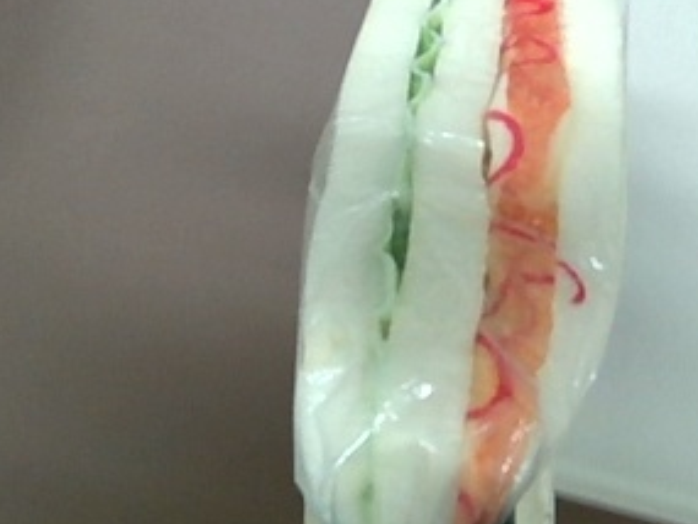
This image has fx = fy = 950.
How far are the spot at pixel (x=571, y=67) and the spot at pixel (x=89, y=138) from each other? (in centimetres) Just the number.
32.8
If I'm looking through this camera, how far away is the spot at pixel (x=351, y=334)? (in centimetres) Just the number.
14.1
What is the distance between the camera and the spot at pixel (x=15, y=96)? (in centimetres) Just the number.
45.3
Nearer to camera: the spot at pixel (x=571, y=67), or the spot at pixel (x=270, y=520)?
spot at pixel (x=571, y=67)
What is the distance between the camera and the spot at pixel (x=89, y=138)? (in centimetres) Just the number.
45.4
What distance separates the spot at pixel (x=549, y=233) from the camera? (in centimetres) Just the number.
14.8
